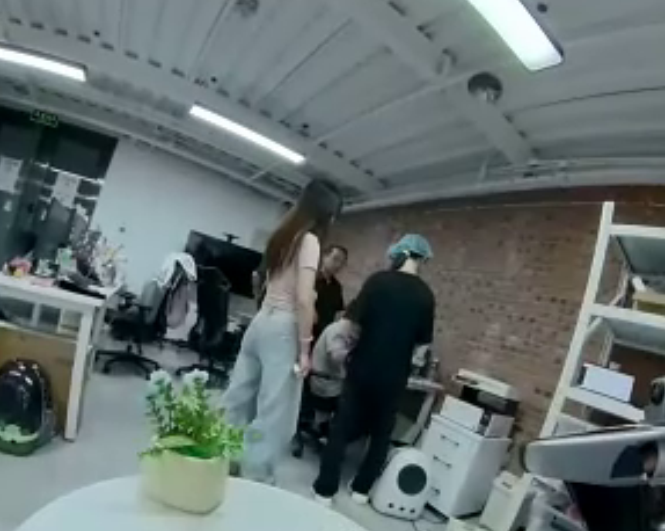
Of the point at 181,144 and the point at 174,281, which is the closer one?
the point at 174,281

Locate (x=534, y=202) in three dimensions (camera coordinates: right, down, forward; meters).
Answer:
(1.636, -0.581, 2.765)

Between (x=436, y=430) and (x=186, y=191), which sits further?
(x=186, y=191)

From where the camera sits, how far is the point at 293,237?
1.67 meters

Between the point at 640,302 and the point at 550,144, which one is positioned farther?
the point at 550,144

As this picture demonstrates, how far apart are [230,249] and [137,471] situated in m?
3.71

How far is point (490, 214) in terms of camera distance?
306.0 cm

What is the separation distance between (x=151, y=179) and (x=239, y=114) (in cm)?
169.0

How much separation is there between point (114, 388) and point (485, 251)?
3.24m

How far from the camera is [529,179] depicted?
8.766 feet

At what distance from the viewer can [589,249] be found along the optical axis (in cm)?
226.2

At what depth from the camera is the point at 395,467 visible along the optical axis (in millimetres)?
1738

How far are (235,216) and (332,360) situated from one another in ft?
11.10

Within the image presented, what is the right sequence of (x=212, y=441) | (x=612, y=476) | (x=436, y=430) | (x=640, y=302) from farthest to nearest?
(x=436, y=430)
(x=640, y=302)
(x=212, y=441)
(x=612, y=476)

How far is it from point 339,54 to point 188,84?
1555mm

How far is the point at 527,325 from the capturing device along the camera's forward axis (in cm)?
238.7

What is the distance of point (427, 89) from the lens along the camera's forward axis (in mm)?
2327

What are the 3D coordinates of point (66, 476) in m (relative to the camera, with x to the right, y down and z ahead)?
(-1.174, 0.833, 1.088)

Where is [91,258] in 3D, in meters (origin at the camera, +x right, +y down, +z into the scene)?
(-1.836, -0.145, 2.432)

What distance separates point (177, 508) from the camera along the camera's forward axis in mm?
354

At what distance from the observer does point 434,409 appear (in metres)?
2.60

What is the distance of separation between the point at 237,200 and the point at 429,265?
296.6 cm

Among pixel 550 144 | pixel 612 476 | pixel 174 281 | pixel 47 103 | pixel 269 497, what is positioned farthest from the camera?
pixel 47 103
